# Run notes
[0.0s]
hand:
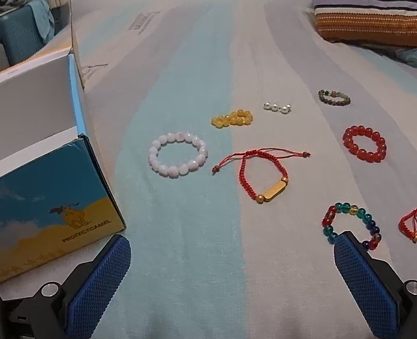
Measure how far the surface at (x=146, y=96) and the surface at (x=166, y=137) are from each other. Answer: 151 millimeters
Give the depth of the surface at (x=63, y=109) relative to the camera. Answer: 341 millimeters
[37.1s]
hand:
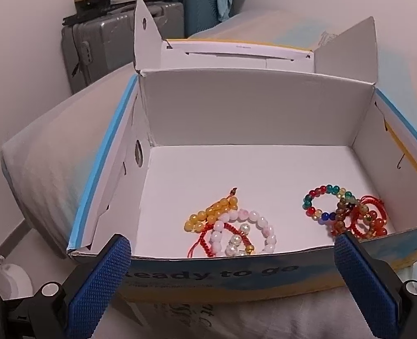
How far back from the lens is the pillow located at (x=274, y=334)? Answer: 209 millimeters
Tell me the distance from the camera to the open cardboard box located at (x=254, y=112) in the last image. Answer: 333 millimeters
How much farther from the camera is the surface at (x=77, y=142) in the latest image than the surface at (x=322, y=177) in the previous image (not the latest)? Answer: 106 millimeters
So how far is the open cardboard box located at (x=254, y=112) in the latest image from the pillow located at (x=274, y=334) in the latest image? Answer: 273 millimeters
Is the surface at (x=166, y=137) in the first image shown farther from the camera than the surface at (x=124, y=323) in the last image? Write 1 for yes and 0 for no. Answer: 0
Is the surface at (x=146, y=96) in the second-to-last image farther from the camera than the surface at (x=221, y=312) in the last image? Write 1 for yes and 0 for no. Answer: 1
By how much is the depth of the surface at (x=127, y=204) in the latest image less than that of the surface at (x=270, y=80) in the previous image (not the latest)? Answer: 224 millimeters
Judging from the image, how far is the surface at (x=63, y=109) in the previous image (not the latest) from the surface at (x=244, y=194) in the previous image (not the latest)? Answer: 302 millimeters
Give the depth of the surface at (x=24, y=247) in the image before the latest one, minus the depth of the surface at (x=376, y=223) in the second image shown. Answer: -70 millimeters
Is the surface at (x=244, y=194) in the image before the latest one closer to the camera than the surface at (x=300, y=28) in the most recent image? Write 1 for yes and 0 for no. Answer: 1
